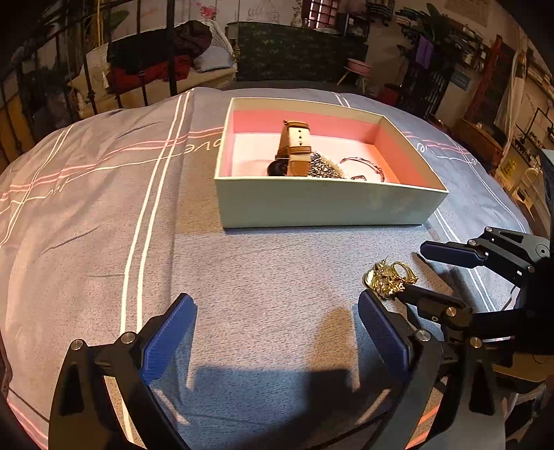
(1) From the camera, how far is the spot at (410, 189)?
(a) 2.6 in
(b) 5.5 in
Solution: (b) 5.5 in
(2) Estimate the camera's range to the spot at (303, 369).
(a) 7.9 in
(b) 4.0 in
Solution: (b) 4.0 in
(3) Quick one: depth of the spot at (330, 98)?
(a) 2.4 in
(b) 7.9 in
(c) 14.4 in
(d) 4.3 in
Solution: (c) 14.4 in
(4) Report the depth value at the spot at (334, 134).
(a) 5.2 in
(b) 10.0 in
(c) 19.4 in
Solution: (b) 10.0 in
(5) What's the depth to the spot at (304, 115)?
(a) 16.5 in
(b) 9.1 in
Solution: (b) 9.1 in
